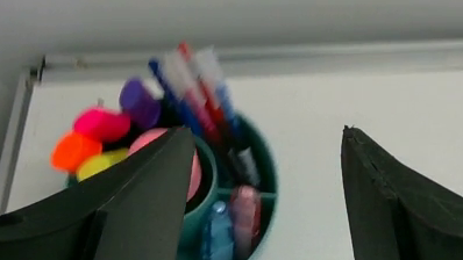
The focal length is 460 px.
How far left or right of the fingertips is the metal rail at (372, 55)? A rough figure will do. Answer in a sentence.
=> The off-center distance of the metal rail at (372, 55) from the gripper centerline is 11 centimetres right.
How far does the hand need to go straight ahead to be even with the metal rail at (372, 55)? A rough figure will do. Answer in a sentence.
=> The along-axis distance from the fingertips to the metal rail at (372, 55) works out to 28 centimetres.
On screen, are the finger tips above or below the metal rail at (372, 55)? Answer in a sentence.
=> The finger tips appear below the metal rail at (372, 55) in the 2D image.
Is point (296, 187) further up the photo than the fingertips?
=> No.
